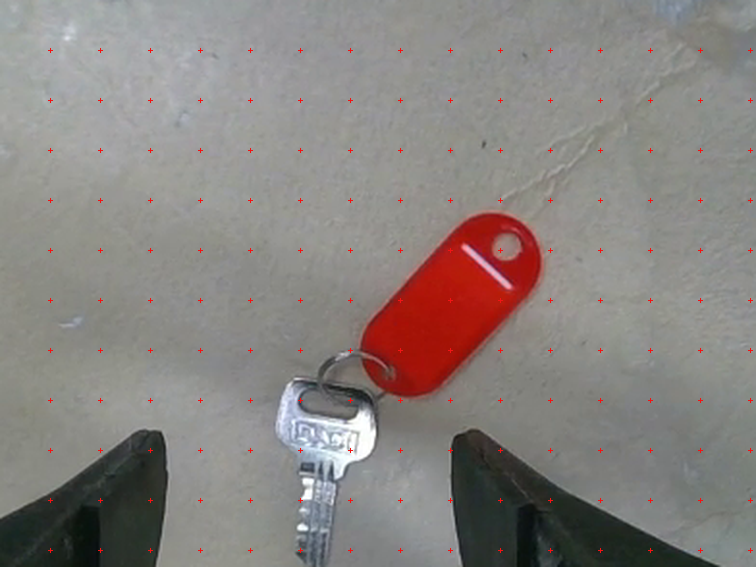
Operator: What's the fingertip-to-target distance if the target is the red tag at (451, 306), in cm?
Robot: approximately 4.9 cm
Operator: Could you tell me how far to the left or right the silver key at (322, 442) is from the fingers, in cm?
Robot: 0.4 cm right
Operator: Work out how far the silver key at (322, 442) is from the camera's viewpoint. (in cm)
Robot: approximately 18.9 cm
